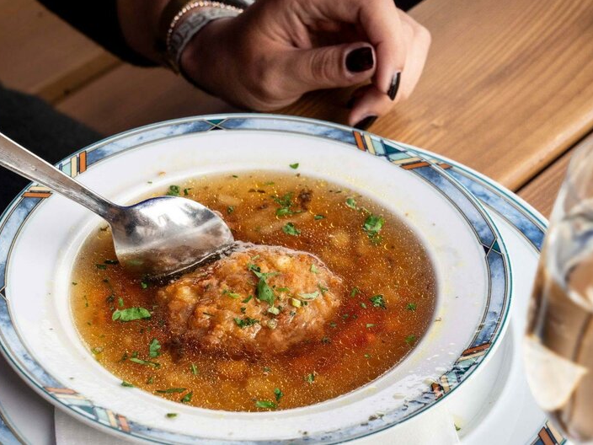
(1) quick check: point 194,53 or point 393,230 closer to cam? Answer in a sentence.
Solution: The closer one is point 393,230.
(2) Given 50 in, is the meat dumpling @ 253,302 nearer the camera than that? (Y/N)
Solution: Y
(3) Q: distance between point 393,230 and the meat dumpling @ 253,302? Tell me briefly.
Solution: Roughly 3.2 in in a straight line.
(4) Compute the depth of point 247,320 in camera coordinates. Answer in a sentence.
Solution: That's 21.1 in.
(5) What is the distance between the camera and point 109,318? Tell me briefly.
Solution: 21.3 in from the camera.
